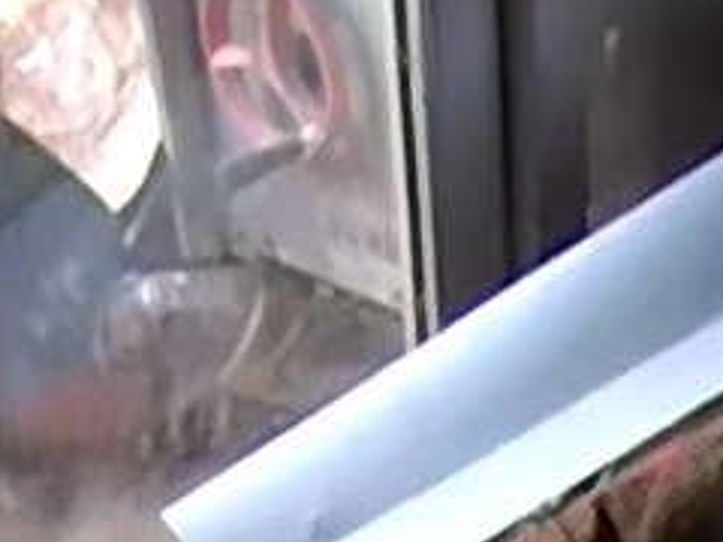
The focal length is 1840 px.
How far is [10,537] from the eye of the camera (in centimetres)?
143.0

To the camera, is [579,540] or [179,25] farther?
[179,25]

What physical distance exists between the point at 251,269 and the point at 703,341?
0.698m

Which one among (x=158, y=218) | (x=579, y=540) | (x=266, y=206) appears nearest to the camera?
(x=579, y=540)

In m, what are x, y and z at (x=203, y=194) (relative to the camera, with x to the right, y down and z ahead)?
(-0.139, -0.068, 1.633)

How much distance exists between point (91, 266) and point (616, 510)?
60.2 cm

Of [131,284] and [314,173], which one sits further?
[131,284]

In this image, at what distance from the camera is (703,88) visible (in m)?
1.284

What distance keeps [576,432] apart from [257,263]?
26.89 inches

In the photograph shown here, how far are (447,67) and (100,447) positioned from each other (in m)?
0.432

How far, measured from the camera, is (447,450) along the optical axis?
1066 mm

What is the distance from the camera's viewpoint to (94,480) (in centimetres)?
139.6

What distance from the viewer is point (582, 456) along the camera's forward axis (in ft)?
3.285

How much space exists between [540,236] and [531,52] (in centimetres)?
12.3

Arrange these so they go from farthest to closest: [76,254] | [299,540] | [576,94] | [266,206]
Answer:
[266,206] > [76,254] > [576,94] > [299,540]

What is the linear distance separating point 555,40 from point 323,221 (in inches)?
16.01

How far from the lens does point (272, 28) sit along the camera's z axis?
1442 millimetres

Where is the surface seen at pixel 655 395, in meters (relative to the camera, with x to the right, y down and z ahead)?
(0.161, 0.069, 1.005)

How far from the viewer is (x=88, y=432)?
53.67 inches

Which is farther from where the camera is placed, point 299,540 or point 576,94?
point 576,94

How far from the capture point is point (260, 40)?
4.771ft

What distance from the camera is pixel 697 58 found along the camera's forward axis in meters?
1.270

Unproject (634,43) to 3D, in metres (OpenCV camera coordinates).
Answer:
(0.182, -0.151, 1.222)
